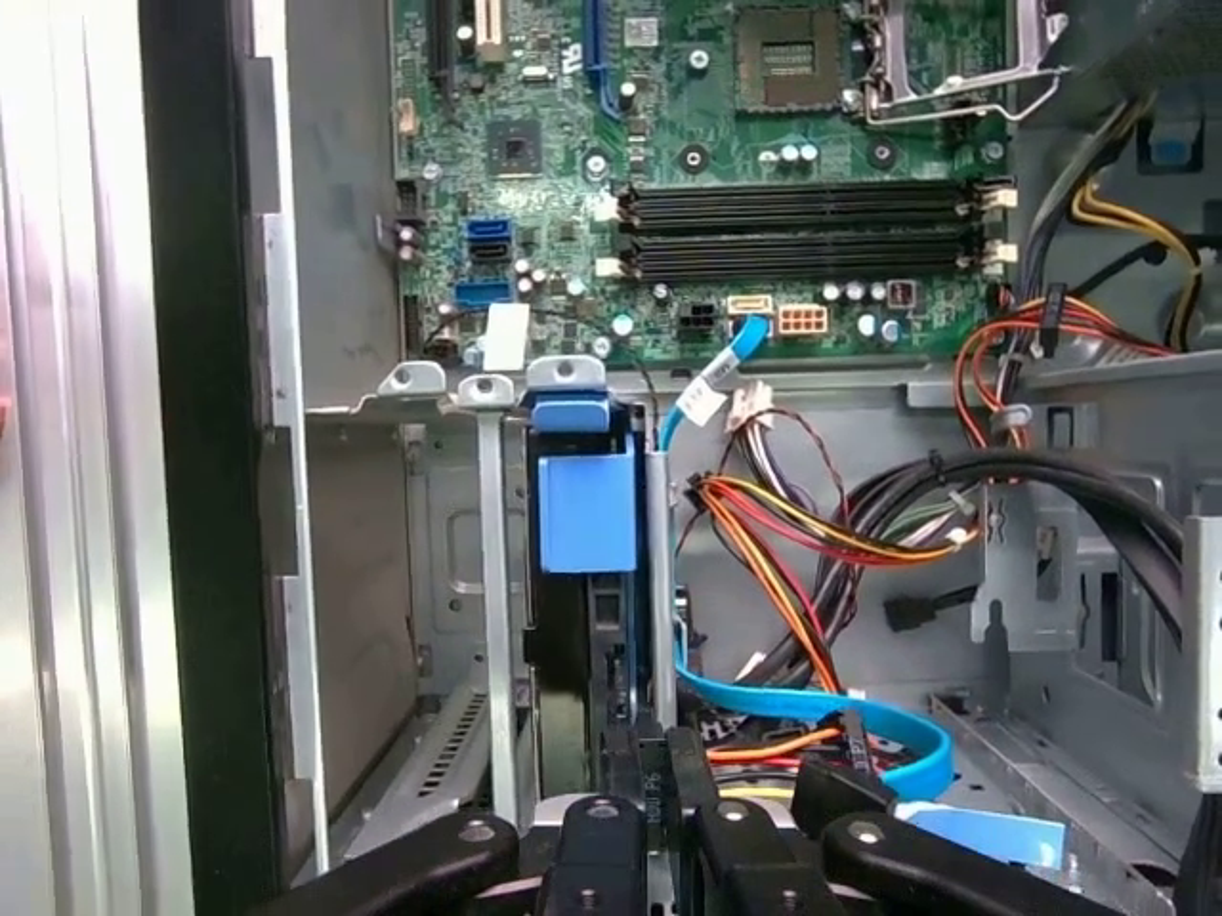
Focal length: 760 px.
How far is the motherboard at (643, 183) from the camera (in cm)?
29.5
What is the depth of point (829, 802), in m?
0.125
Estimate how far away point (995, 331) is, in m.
0.279
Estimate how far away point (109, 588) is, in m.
0.334
